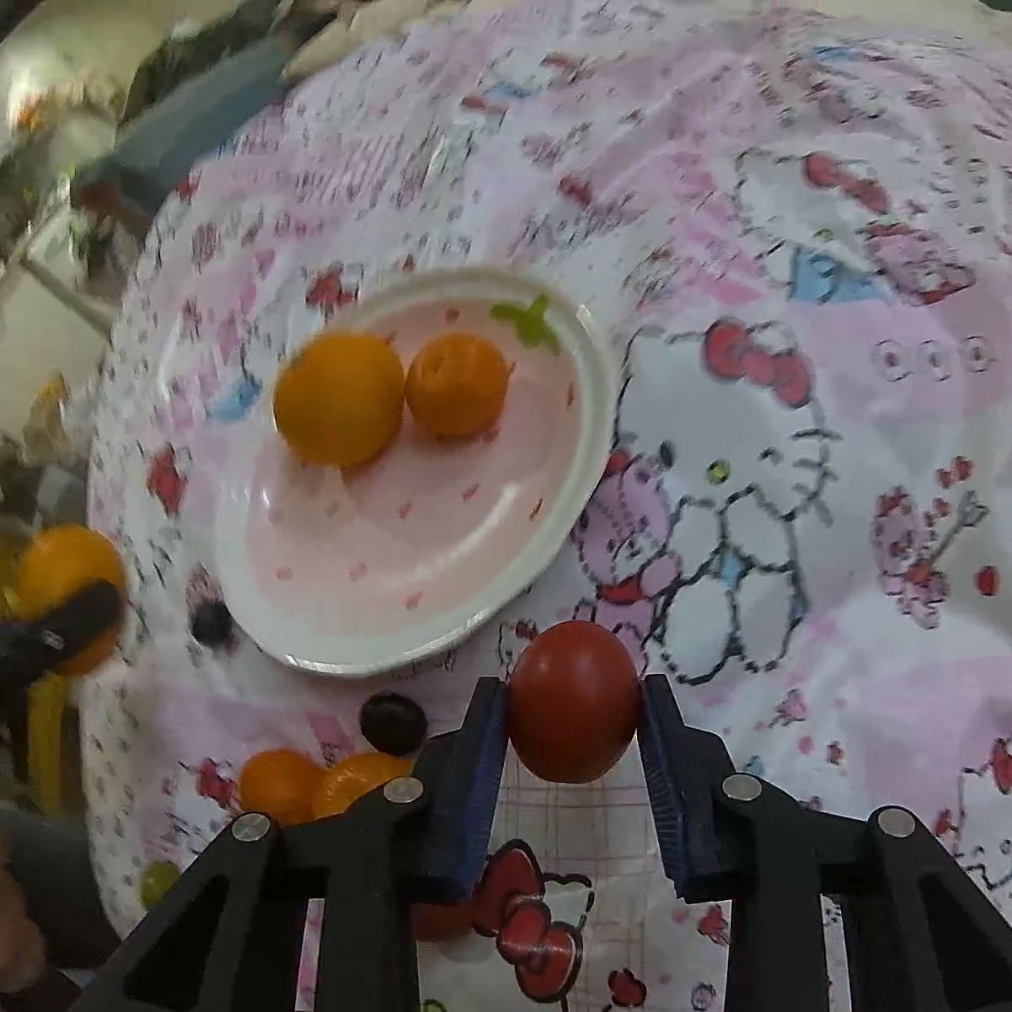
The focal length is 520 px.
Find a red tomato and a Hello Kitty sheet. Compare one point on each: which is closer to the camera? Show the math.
Red tomato: pixel (572, 686), depth ≈ 10.7 cm
Hello Kitty sheet: pixel (928, 522), depth ≈ 15.4 cm
Compare the depths: 10.7 < 15.4
Answer: red tomato
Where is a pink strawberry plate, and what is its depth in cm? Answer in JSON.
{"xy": [366, 572], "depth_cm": 20.7}
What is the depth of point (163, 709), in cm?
20.0
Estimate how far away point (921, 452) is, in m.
0.159
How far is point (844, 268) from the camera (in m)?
0.184
